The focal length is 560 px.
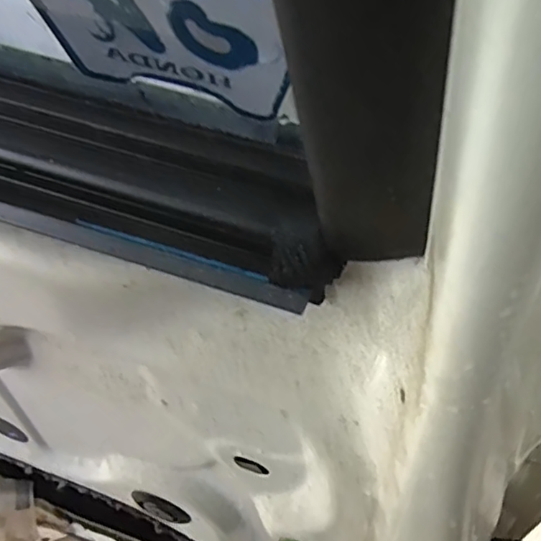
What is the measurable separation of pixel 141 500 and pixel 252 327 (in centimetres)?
15.4

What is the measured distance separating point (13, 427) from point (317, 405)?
0.189 meters

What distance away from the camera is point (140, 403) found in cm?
19.0

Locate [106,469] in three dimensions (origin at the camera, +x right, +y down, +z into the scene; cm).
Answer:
(-7.3, 8.9, 25.4)

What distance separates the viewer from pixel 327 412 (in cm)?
13.5

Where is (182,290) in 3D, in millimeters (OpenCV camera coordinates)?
(-20, 5, 130)

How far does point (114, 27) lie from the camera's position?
10.2 centimetres

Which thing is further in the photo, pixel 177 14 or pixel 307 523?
pixel 307 523

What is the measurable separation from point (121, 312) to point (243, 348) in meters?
0.031

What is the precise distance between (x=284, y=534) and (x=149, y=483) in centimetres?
6.6

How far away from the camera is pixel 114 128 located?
116 millimetres

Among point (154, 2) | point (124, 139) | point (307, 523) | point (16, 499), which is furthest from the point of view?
point (16, 499)

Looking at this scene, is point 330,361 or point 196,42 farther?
point 330,361

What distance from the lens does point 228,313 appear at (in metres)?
0.132

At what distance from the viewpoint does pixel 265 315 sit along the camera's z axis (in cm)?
13.1

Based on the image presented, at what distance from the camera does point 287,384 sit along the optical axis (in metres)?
0.136

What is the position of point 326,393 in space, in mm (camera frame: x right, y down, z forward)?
(13, 29, 132)

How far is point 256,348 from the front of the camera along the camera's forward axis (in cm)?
13.6

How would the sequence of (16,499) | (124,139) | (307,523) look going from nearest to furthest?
(124,139) < (307,523) < (16,499)

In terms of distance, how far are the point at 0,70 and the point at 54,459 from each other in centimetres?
20.8

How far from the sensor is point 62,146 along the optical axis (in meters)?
0.118

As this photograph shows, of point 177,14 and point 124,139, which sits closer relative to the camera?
point 177,14

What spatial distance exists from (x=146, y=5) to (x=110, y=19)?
0.033 ft
